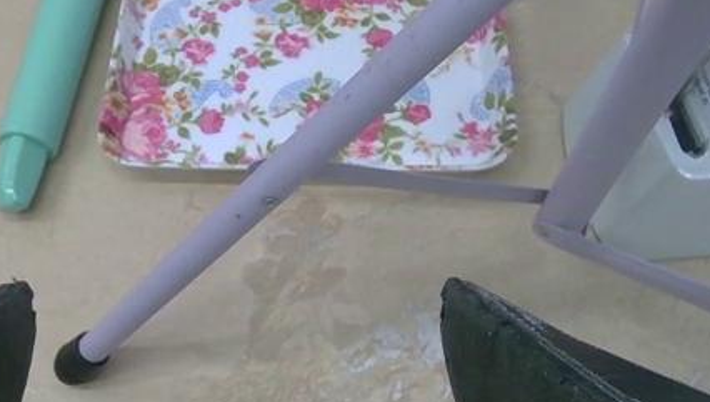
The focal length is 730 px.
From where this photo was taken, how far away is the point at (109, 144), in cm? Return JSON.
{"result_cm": 36}
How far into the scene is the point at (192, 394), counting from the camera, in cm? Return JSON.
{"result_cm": 32}
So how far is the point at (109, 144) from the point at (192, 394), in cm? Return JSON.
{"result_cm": 14}
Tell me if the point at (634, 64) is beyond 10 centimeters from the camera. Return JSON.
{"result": true}
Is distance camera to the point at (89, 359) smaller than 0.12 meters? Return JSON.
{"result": false}
